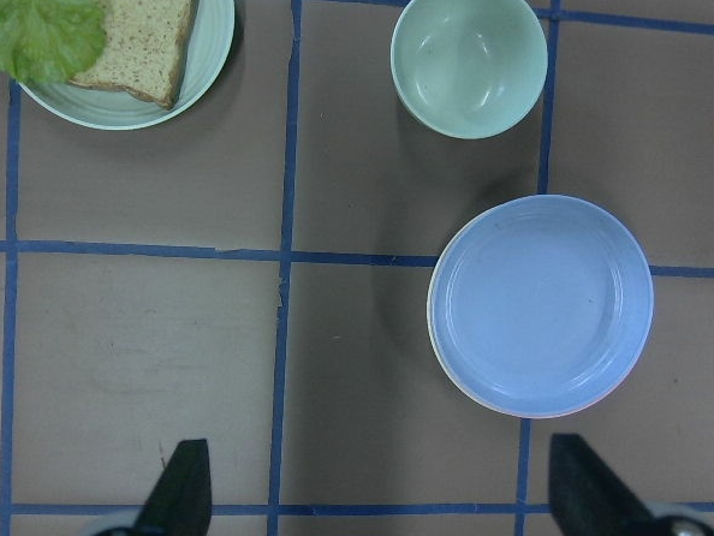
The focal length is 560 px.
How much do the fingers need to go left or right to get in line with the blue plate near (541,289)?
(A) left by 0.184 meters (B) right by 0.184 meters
(B) right by 0.184 meters
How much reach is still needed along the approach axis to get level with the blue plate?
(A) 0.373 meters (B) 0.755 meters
(A) 0.373 meters
